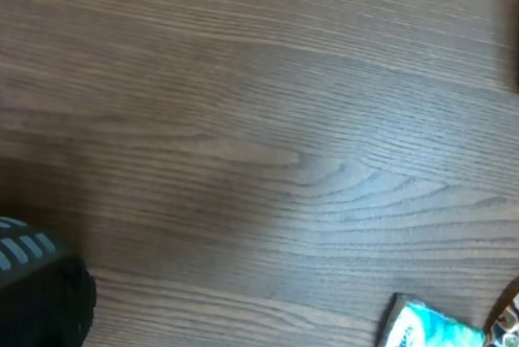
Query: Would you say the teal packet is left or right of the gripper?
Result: Right.
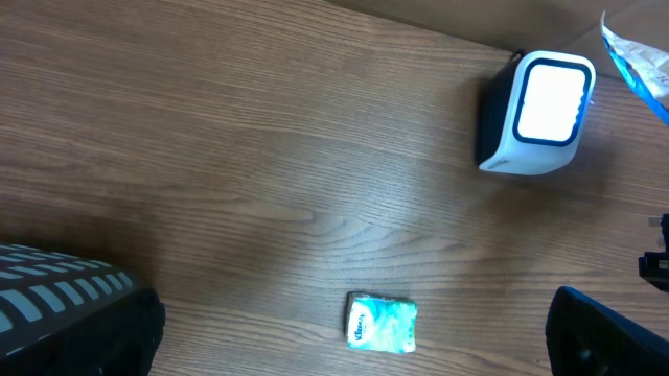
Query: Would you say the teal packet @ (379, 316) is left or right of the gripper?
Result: Right.
